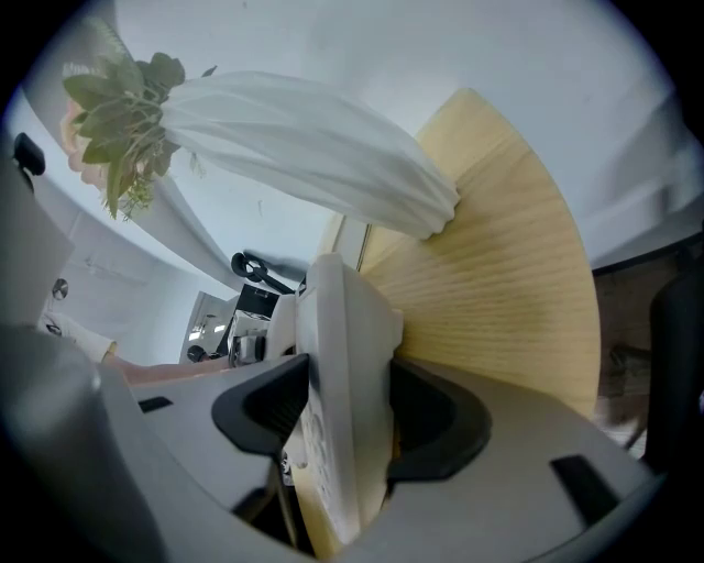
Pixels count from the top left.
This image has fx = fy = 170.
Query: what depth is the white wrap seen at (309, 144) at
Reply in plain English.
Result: That's 0.064 meters.
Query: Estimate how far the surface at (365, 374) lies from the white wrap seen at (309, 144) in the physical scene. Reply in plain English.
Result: roughly 0.116 meters
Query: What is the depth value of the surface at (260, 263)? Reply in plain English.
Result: The camera is 0.921 meters from the surface at (260, 263).
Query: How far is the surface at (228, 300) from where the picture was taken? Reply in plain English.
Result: About 2.424 meters.
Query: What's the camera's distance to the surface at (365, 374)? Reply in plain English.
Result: It's 0.078 meters away.
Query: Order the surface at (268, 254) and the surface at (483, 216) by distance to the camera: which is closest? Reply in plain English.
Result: The surface at (483, 216), I think.
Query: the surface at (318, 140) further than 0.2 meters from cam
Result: Nope.
